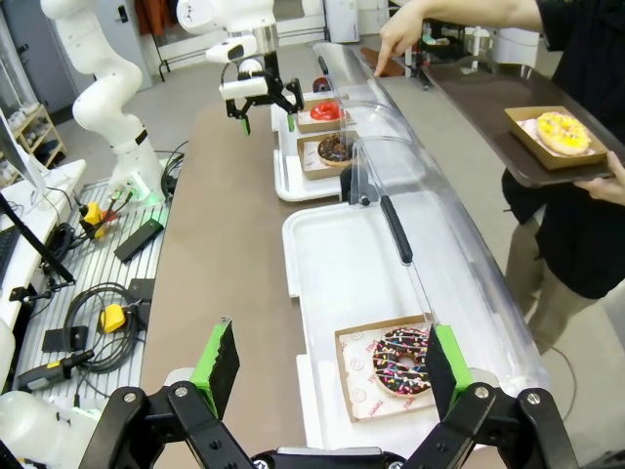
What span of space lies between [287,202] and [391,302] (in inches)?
11.94

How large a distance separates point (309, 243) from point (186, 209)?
304 millimetres

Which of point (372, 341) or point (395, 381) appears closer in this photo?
point (395, 381)

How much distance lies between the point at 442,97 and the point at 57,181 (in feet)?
9.276

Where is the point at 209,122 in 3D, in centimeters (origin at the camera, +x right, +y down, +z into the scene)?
(-30.9, -35.4, 98.3)

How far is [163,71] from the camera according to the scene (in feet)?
12.576

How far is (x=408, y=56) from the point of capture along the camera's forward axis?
2845 mm

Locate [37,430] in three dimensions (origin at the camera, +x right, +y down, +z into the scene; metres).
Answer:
(-0.406, 0.277, 0.348)

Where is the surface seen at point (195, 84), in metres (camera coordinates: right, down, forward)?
(-1.257, -1.682, 3.391)

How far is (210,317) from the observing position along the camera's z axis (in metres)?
0.554

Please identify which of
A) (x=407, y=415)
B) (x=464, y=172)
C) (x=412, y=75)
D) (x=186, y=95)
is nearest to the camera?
(x=407, y=415)

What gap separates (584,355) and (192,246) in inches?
65.66

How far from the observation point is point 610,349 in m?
1.206

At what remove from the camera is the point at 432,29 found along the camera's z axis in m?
2.658

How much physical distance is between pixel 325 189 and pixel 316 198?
0.031 metres

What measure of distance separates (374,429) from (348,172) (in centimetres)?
43.8

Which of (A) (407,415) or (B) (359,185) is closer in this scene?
(A) (407,415)

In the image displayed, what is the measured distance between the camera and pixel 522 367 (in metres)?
0.386

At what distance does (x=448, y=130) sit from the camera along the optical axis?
2.377 m

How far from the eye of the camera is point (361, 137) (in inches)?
20.38

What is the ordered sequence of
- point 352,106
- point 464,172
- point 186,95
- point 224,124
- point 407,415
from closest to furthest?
point 407,415 → point 352,106 → point 224,124 → point 464,172 → point 186,95

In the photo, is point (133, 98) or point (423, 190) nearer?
point (423, 190)

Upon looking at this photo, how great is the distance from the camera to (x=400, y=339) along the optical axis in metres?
0.447
